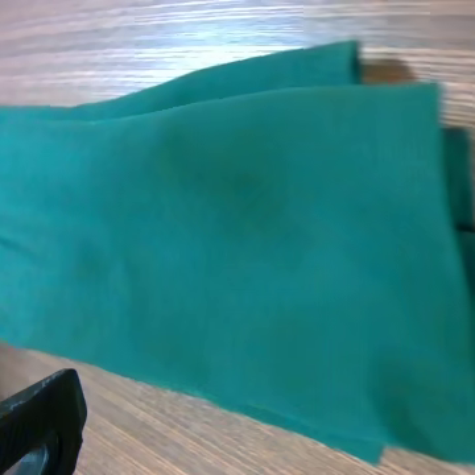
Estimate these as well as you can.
tcp to the green cloth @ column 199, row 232 along the approach axis, how far
Give it in inches. Number only.
Answer: 3.9
Which direction and how far sideways to align the fingertips with the green cloth (inches)? Number only. Positive means left.
Answer: +1.7
